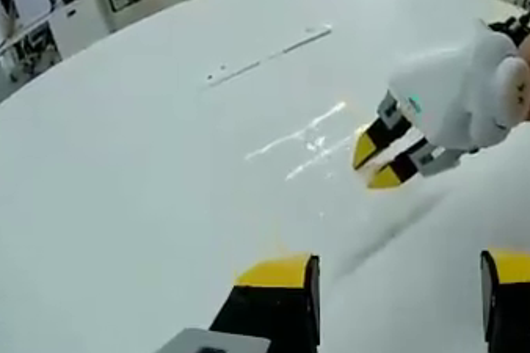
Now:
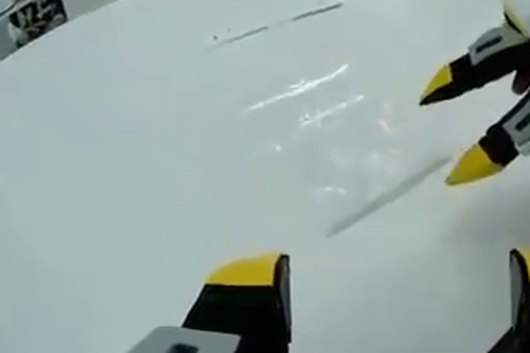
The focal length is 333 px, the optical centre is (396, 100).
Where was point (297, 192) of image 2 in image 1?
[305, 233]
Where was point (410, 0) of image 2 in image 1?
[397, 21]
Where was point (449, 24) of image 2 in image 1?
[438, 44]
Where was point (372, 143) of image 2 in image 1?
hidden
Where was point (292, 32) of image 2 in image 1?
[284, 65]
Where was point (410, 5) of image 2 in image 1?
[398, 26]
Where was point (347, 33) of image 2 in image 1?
[338, 63]
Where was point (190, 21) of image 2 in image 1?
[183, 58]
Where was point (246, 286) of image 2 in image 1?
on the gripper
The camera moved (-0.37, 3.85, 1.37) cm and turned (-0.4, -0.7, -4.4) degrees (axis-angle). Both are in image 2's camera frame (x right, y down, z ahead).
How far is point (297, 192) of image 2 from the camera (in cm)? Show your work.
Match in image 1: (305, 233)
Lens distortion: too large to triangulate
Depth by eye ≈ 29.9 cm
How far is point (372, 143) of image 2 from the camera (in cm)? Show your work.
Match in image 1: hidden, so can't triangulate
Depth by eye ≈ 35.8 cm
